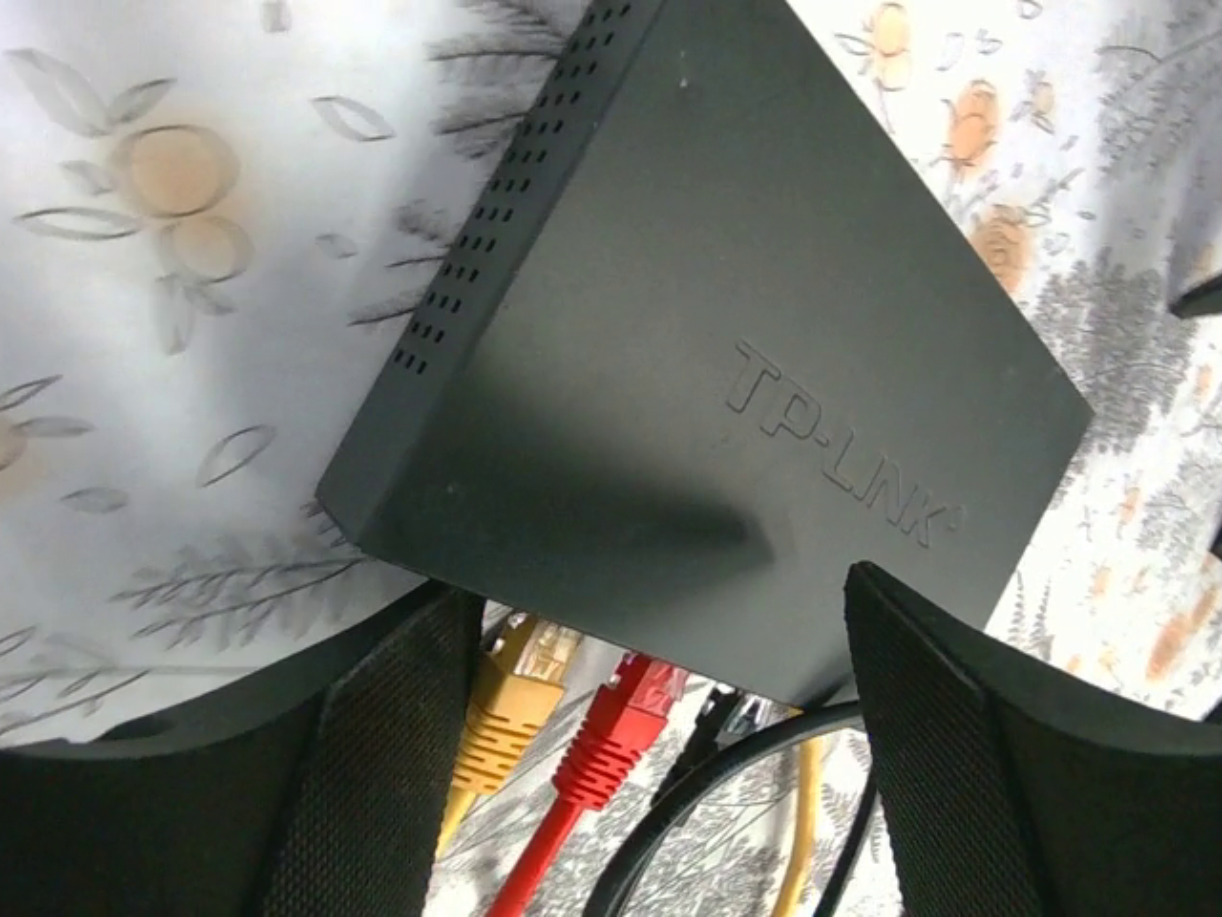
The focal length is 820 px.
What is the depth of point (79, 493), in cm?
10.9
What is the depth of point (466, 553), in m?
0.118
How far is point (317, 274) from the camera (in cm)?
11.9
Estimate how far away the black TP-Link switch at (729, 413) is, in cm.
14.1
